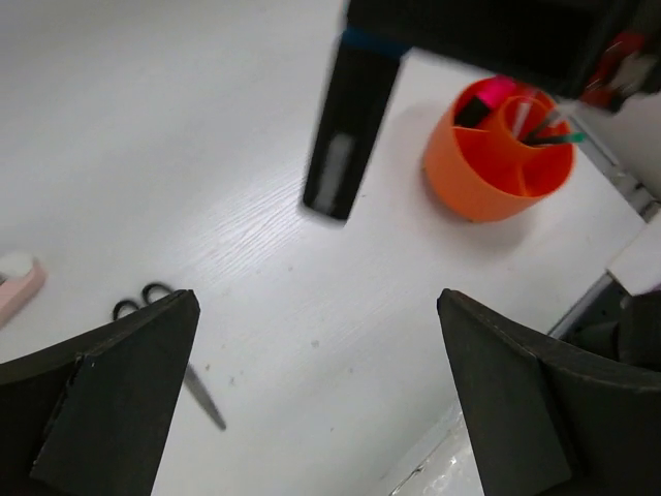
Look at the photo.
- teleop check: sideways distance from claw to the pink-capped marker seen at (491,98)?
- right 17.9 cm
- Give me the side offset to the orange tub seen at (496,166), measured from the fingertips.
- right 18.2 cm
- If we only count the gripper's forward direction, how far is the orange tub seen at (496,166) from the fingertips?
- approx. 26.3 cm
- Sideways adjustment for the pink-white eraser seen at (16,281)?
- left 27.8 cm
- please estimate depth for the pink-white eraser seen at (16,281)
- approx. 35.8 cm
- Does the TCP fall short of the pink-capped marker seen at (491,98) after 70 cm along its heading?
- no
